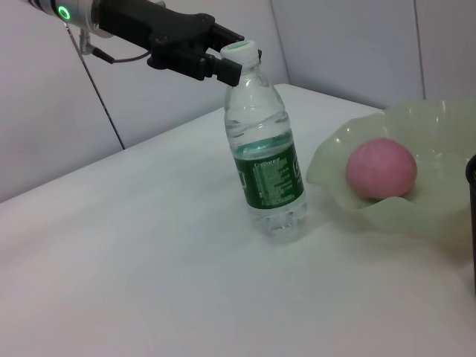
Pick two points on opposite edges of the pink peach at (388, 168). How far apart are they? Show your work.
Physical size ≈ 6.6 cm
Endpoints: (346, 168), (416, 168)
Apparent size = 416 − 346 = 70 px
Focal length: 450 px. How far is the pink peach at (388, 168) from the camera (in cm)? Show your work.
Distance from the camera = focal length × physical size ÷ apparent size = 450 × 6.6 ÷ 70 = 42.4 cm
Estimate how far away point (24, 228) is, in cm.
65.4
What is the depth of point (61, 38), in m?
0.736
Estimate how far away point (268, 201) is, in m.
0.415
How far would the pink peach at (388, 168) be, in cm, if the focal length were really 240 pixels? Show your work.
Distance from the camera = focal length × physical size ÷ apparent size = 240 × 6.6 ÷ 70 = 22.6 cm
